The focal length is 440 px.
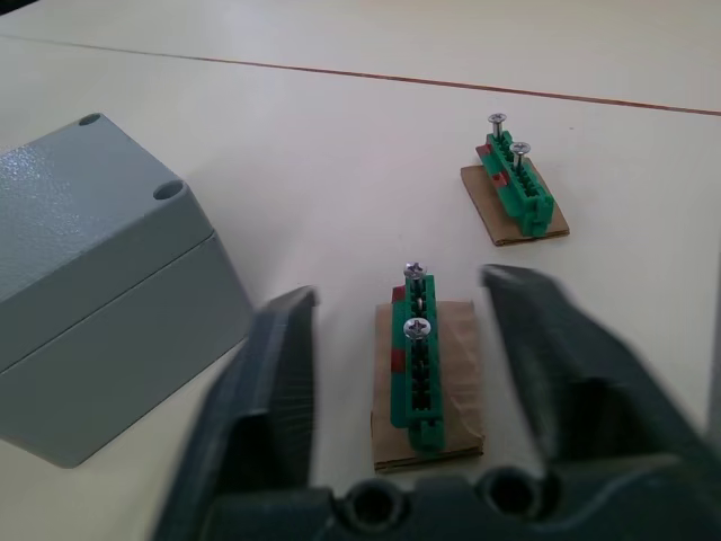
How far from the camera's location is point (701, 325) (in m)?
0.125

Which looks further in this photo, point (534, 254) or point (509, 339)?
point (534, 254)

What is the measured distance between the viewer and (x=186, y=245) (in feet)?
0.360

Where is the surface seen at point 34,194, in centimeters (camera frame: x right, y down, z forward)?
(-8.2, -1.8, 10.8)

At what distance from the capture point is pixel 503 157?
16.0cm

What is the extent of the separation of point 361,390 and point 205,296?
5.0 centimetres

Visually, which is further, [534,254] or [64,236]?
[534,254]

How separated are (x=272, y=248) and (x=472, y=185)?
81 mm

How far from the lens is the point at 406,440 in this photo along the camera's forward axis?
0.352ft

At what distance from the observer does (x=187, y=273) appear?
0.373 ft

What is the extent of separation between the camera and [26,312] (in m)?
0.090

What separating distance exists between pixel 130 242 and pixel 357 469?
0.076 m

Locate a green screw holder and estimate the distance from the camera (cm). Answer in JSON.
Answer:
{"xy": [420, 360], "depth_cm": 10.9}

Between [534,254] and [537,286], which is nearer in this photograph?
[537,286]

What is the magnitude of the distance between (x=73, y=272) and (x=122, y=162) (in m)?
0.037

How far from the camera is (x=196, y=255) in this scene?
113mm

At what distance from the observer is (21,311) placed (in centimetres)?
8.9

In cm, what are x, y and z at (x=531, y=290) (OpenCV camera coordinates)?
(3.4, 0.5, 8.9)
